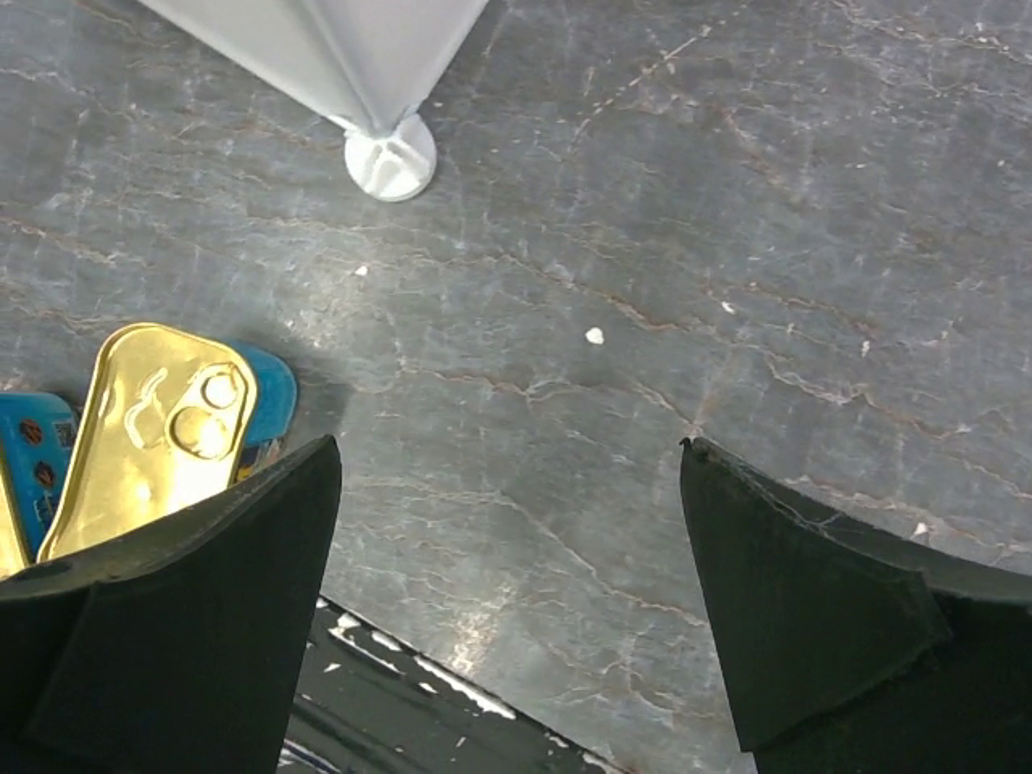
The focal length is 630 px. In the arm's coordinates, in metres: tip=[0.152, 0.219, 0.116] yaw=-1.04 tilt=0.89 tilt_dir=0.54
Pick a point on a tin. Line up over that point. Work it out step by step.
Tin: pixel (37, 420)
Where the gripper would land: (513, 431)
Gap right in the image ≈ -0.178 m
Gap up in the image ≈ 0.006 m
Image right, in the arm's axes = (cos(yaw), sin(yaw)) = (cos(-1.04), sin(-1.04)) = (0.506, -0.862)
Image up, in the arm's axes = (-sin(yaw), cos(yaw)) = (0.862, 0.506)
Move = gap right × image right + gap up × image up = -0.178 × (0.506, -0.862) + 0.006 × (0.862, 0.506) = (-0.085, 0.156) m
Goal = tip + move = (0.152, 0.219) + (-0.085, 0.156) = (0.067, 0.375) m
Distance to move = √((-0.085)² + 0.156²) = 0.178 m
Already lined up (within 0.02 m)? 0.178 ≥ 0.02, so no
